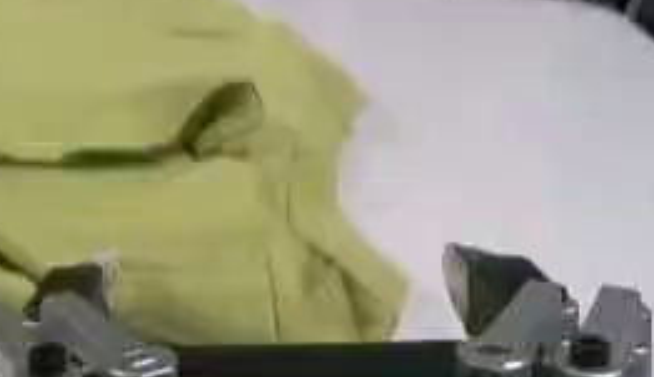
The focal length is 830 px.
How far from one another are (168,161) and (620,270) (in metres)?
0.173

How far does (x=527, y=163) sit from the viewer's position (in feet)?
1.261

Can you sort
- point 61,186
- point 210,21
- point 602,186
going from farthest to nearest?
1. point 210,21
2. point 602,186
3. point 61,186

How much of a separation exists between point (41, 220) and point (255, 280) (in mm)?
74

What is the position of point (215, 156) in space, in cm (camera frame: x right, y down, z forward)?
(-4.4, -1.3, 32.0)

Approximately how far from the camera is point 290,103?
37.6 cm

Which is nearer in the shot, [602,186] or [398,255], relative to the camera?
[398,255]

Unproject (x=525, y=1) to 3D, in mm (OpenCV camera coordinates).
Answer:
(154, -146, 643)

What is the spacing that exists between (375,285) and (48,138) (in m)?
0.135

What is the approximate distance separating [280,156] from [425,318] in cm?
9.3

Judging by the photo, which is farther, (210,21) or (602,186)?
(210,21)

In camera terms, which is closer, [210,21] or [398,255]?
[398,255]

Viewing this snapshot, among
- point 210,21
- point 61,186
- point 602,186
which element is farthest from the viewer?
point 210,21

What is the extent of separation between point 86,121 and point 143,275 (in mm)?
103

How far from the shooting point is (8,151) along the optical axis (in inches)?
11.44

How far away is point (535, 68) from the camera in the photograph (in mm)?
508

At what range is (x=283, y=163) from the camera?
0.323m

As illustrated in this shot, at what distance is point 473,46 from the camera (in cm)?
51.9

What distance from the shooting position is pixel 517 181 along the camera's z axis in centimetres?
36.7

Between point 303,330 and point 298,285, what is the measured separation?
0.060 feet

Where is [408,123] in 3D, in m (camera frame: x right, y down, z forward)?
(0.038, -0.032, 0.399)

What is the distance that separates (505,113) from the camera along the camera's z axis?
432 millimetres

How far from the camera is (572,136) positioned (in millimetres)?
422
